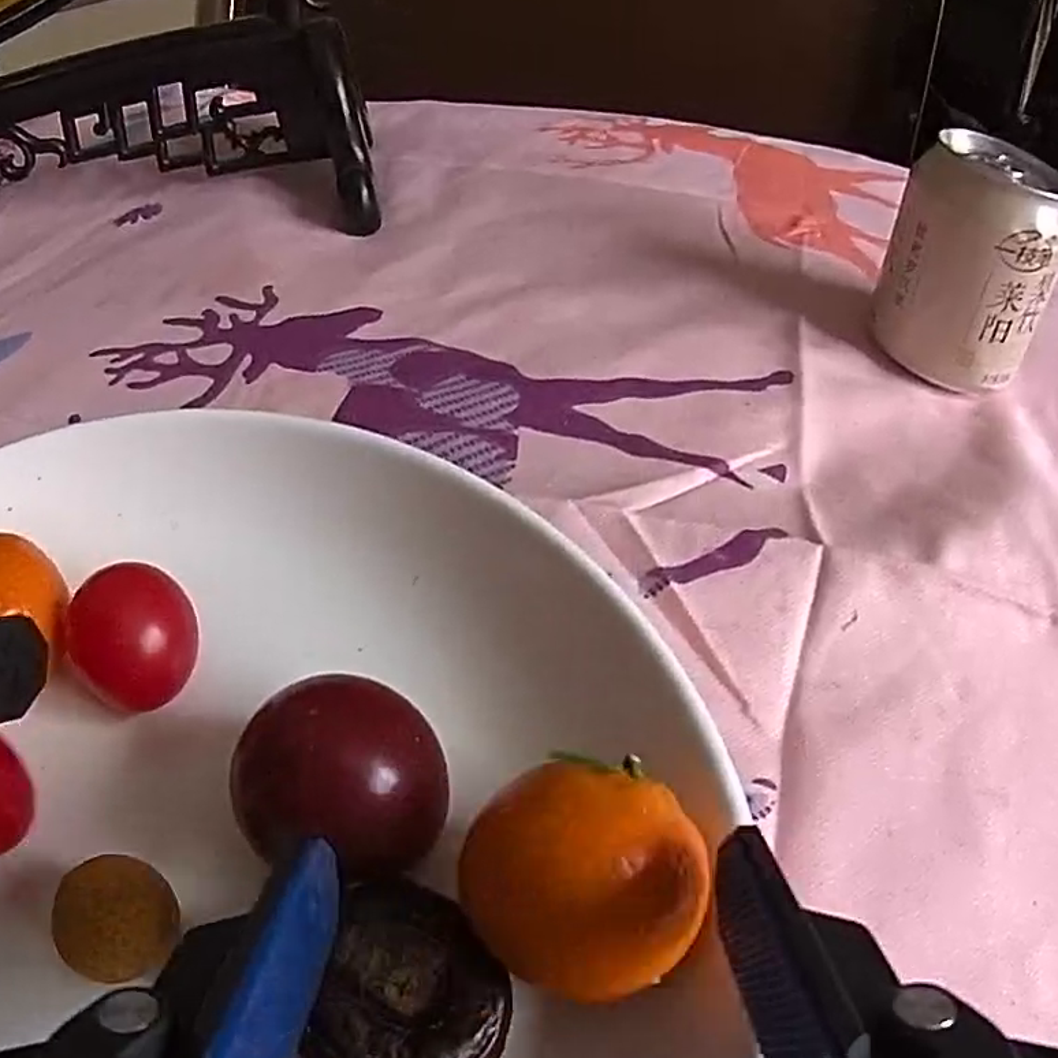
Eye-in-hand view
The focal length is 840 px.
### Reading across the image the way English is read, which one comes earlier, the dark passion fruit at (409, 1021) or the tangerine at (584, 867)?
The dark passion fruit.

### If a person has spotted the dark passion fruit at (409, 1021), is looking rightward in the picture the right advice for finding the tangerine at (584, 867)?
Yes.

